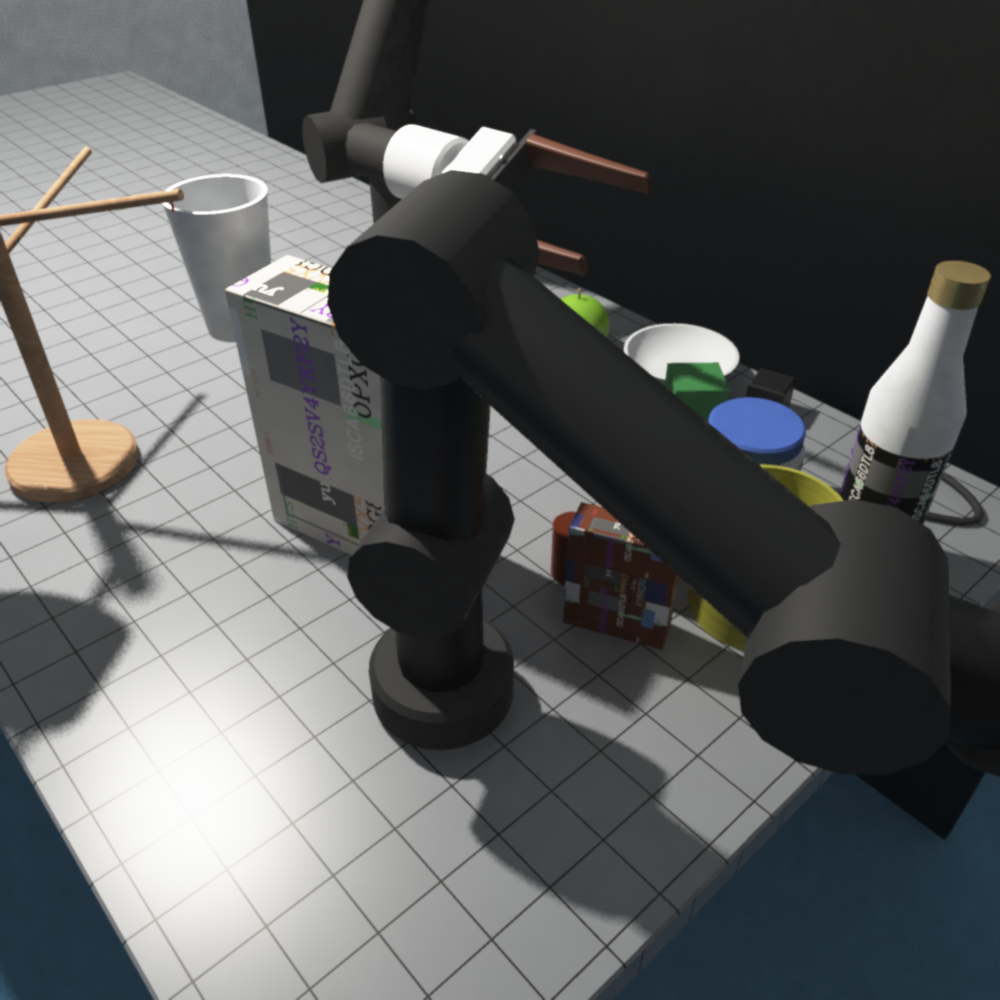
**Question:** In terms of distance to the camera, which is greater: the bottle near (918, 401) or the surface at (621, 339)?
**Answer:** The surface at (621, 339).

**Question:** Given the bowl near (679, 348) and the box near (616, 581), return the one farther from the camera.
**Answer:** The bowl.

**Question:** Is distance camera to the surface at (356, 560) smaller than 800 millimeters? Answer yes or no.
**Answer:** Yes.

